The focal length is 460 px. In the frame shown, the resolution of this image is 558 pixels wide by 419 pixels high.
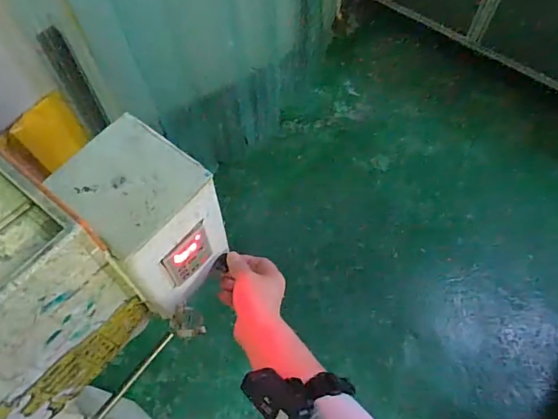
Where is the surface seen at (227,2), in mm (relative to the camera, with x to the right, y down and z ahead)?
(-132, -532, 1188)

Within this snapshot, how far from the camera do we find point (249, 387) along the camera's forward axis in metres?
0.423

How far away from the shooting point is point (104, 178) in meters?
0.473

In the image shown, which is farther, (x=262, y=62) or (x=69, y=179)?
(x=262, y=62)

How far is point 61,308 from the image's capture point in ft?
1.389

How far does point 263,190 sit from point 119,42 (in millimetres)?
735

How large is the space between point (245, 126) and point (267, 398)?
1.199 m

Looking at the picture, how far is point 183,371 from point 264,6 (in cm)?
106.6

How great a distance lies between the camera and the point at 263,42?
138.5 centimetres

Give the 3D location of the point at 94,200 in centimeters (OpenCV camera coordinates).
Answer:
(-18.4, -0.9, 46.1)

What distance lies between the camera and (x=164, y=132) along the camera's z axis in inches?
49.82

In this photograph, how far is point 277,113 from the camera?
1.638m

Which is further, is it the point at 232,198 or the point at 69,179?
the point at 232,198

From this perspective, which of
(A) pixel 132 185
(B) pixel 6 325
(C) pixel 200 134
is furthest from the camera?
(C) pixel 200 134

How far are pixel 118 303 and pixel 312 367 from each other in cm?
22.1

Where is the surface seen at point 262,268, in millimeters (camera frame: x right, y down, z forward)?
(-23, 80, 622)

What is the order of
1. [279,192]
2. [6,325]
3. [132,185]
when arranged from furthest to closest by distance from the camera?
1. [279,192]
2. [132,185]
3. [6,325]

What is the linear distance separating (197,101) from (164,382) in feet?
2.646

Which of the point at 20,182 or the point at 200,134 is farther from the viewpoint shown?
the point at 200,134

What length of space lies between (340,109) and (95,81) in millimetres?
1109

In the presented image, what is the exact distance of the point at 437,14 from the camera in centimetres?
179.7

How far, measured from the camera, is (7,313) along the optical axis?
0.366 m

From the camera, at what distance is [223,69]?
1312 mm
